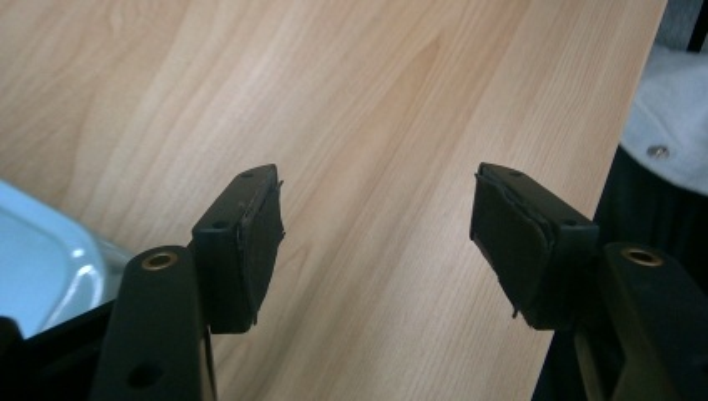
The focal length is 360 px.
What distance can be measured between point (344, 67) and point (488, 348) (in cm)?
16.3

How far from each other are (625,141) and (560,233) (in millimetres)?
203

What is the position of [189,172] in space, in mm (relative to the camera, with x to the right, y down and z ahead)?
(-81, -14, 177)

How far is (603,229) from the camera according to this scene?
210 millimetres

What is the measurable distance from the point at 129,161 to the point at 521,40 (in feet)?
0.761

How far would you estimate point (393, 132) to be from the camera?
195 mm

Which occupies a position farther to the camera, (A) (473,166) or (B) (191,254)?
(A) (473,166)

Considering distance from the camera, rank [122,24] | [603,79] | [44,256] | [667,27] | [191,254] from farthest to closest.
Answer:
[667,27] → [603,79] → [122,24] → [44,256] → [191,254]

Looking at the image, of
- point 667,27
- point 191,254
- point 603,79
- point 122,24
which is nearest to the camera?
point 191,254

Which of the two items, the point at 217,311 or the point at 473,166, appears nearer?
the point at 217,311

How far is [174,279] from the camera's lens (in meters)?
0.066

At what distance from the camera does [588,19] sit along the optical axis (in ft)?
0.765

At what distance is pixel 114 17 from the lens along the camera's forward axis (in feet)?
0.648

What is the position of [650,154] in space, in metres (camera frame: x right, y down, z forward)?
(0.181, -0.028, 0.220)

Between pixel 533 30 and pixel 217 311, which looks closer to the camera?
pixel 217 311

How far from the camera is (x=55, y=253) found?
161 mm

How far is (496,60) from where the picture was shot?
0.708 ft

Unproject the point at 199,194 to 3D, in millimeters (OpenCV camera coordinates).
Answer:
(-75, -3, 175)

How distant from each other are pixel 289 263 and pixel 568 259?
12.3 cm

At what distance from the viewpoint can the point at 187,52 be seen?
196 mm

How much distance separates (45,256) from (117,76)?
95 millimetres

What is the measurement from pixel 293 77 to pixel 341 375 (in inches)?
5.97

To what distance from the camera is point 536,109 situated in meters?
0.209
